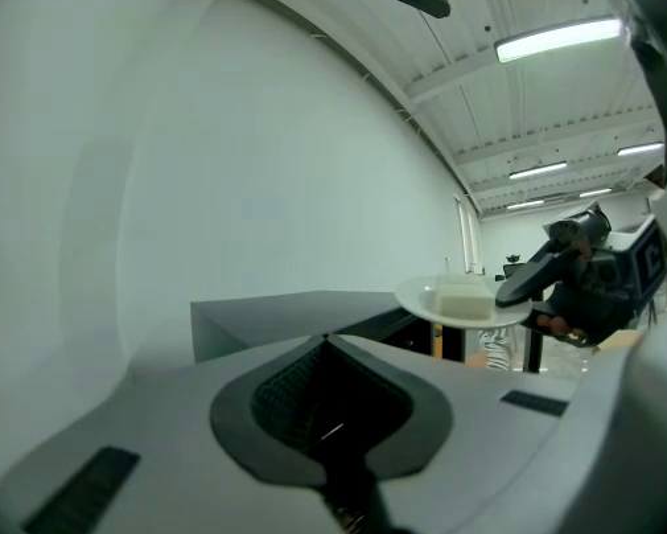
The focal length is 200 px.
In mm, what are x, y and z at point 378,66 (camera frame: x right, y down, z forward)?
(411, -1705, 1195)

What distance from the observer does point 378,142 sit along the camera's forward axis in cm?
133.2

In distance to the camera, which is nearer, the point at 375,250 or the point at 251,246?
the point at 251,246

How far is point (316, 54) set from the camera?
3.027ft

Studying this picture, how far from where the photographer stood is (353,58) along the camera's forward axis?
114.9 cm

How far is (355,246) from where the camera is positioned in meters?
1.037

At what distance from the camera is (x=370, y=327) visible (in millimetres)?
211

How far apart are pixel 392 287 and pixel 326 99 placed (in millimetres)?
1271

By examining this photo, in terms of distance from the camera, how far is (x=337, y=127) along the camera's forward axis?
1.005 meters

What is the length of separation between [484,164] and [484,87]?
1896 millimetres

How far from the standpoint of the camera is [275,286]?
0.694 meters

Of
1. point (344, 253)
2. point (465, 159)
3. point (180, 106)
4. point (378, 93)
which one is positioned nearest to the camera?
point (180, 106)

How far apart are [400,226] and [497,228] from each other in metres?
4.009

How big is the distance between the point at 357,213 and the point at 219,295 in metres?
0.798

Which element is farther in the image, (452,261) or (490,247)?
(490,247)

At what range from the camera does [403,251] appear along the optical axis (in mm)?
1436

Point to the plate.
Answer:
(420,299)

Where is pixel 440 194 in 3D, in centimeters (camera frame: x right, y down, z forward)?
(143.9, -92.8, 236.9)
